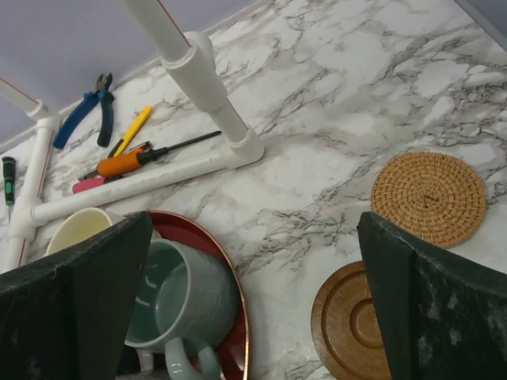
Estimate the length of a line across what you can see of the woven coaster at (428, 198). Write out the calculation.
True size ~ 10.0 cm
Opposite edges: (382, 170), (483, 220)
Apparent size = sqrt((483 - 382)**2 + (220 - 170)**2) = 113 px
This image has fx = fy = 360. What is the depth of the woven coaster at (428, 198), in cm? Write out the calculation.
Distance from the camera = focal length * true size / apparent size = 360 * 10.0 / 113 = 31.9 cm
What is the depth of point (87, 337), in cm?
9.9
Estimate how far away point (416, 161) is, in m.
0.357
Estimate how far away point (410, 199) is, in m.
0.344
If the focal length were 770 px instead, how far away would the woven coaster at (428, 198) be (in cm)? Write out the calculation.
Distance from the camera = focal length * true size / apparent size = 770 * 10.0 / 113 = 68.1 cm
